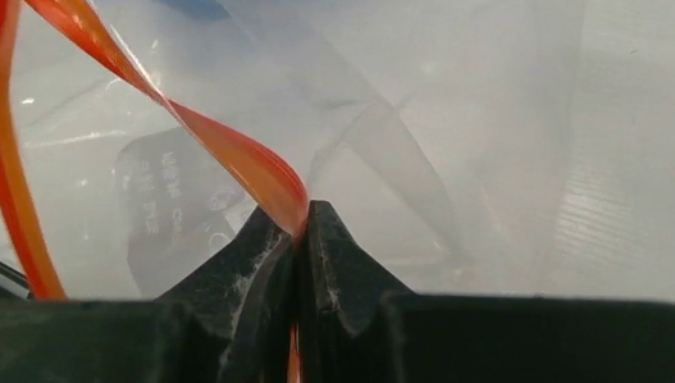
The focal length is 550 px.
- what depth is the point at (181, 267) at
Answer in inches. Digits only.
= 17
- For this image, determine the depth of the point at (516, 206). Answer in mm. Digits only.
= 362
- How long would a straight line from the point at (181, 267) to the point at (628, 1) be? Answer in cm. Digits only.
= 37
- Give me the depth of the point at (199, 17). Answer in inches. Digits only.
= 18
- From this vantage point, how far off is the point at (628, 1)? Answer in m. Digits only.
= 0.36
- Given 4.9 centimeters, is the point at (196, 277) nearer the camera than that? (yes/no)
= no
